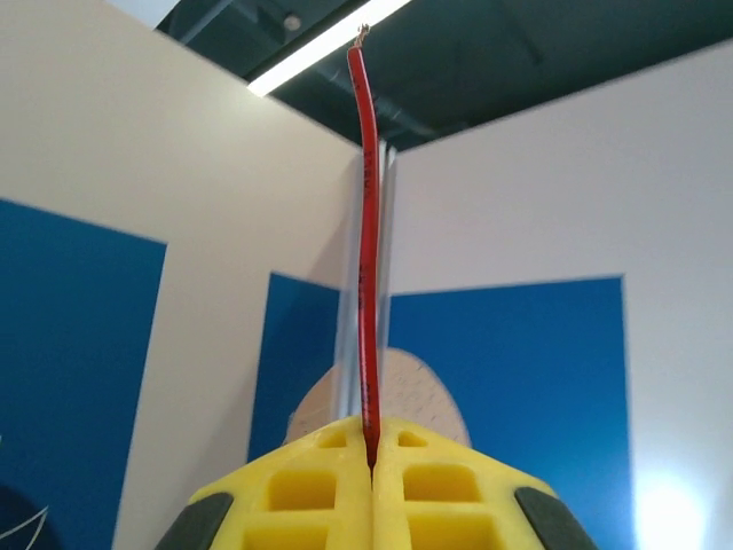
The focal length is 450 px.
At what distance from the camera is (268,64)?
6.683ft

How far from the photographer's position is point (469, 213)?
1.613 ft

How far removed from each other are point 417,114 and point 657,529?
130.27 inches

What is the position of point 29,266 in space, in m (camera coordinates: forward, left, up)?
(0.311, 0.236, 0.006)

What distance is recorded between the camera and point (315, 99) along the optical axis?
2.918 m

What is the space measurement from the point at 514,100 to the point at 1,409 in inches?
136.82

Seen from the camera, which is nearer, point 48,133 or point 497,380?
point 48,133

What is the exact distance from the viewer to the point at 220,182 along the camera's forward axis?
42.8 cm

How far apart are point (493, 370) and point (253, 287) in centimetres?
24.7

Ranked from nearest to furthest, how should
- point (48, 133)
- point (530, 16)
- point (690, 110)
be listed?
point (48, 133), point (690, 110), point (530, 16)

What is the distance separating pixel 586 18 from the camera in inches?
100.71

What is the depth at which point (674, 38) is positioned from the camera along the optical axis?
255.3cm

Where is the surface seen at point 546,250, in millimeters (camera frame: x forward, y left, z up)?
(423, -169, 23)

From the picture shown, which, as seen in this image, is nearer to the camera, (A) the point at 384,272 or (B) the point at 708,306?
(B) the point at 708,306

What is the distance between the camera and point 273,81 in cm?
209.6

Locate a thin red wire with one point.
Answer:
(367,229)

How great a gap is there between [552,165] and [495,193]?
0.204ft

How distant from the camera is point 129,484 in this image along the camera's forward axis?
0.346m
